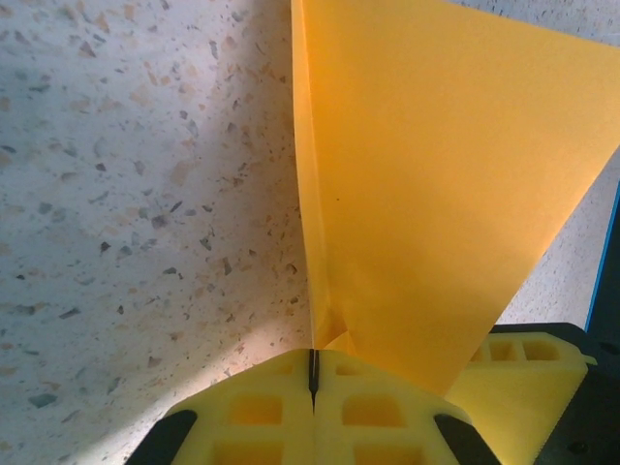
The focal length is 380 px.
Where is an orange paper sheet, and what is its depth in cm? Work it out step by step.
Location: (457, 128)
Edge pixels: (300, 197), (581, 197)
Span in the image = 581 - 300 = 281 px
Physical span ≈ 7.1 cm
Depth = focal length * physical span / span in the image = 380 * 7.1 / 281 = 9.6 cm
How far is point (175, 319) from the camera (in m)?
0.088
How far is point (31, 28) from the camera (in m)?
0.060
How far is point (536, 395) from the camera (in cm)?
12.1
